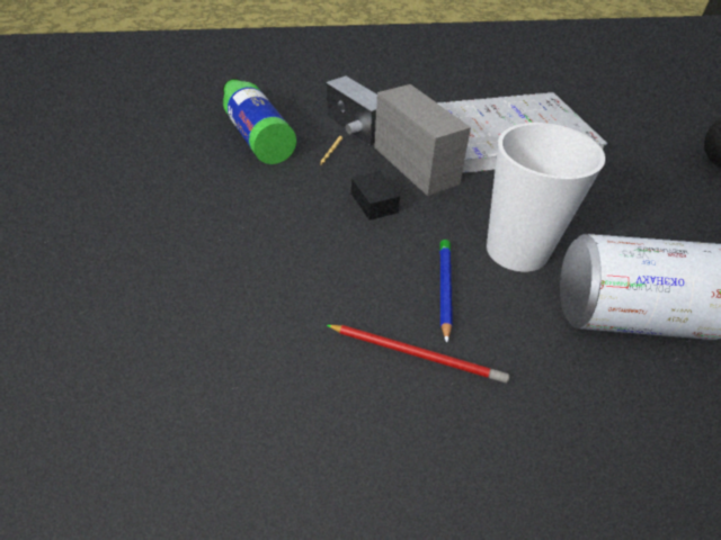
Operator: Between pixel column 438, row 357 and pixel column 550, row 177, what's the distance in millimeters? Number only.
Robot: 156
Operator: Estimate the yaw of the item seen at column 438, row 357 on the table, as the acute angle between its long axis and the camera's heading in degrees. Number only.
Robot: 72
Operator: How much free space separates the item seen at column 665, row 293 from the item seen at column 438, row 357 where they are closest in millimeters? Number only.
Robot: 69
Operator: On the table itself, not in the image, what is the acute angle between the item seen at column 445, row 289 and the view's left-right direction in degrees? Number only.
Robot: 84
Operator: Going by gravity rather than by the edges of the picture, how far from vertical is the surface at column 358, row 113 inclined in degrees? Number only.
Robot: 0
